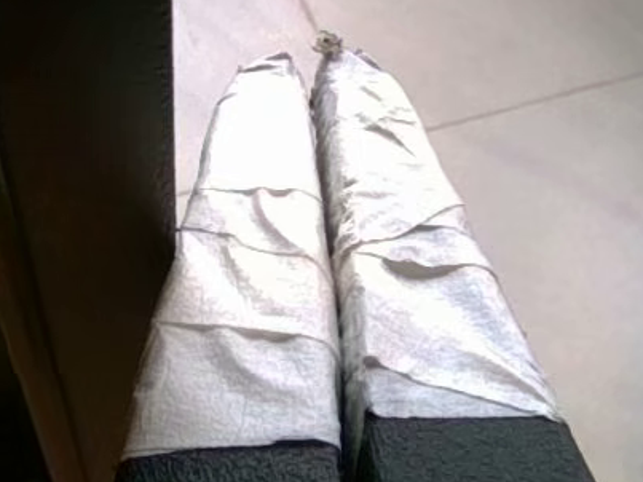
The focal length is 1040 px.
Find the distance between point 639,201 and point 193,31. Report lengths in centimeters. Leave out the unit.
65.8
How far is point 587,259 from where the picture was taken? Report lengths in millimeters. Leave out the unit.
1373
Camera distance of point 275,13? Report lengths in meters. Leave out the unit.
1.523
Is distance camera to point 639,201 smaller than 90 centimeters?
No
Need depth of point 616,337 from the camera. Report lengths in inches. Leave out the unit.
52.1
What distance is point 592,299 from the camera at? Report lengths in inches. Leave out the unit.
52.9
